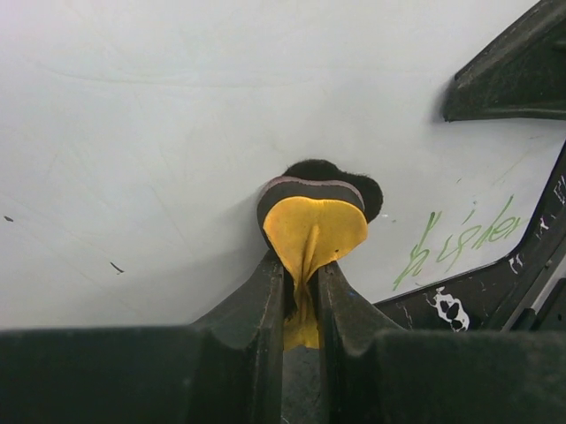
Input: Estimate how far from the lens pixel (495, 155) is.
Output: 147 millimetres
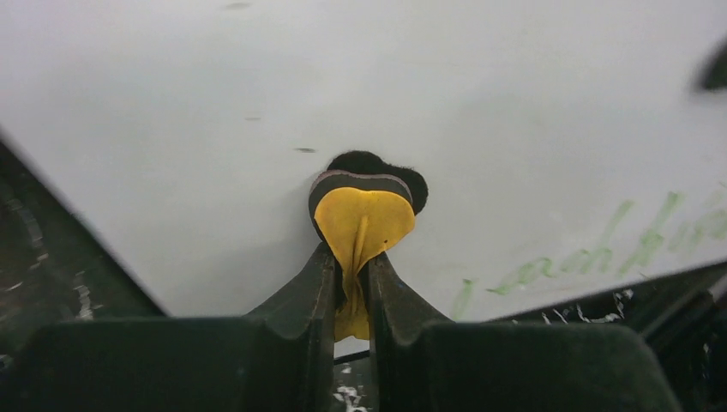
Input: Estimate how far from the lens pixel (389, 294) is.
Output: 92 millimetres
